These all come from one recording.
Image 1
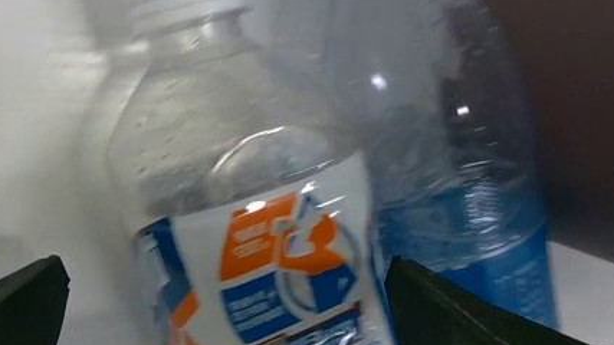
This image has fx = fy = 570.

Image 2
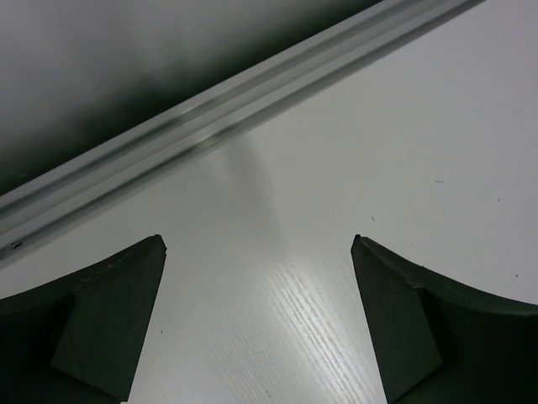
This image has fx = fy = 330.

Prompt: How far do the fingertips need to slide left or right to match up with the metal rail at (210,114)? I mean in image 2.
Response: left by 50 millimetres

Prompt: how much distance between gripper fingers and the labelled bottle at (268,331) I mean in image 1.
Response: 20 millimetres

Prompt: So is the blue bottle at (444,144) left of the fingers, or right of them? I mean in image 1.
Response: right

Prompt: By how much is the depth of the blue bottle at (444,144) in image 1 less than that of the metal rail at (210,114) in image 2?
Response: 139 millimetres

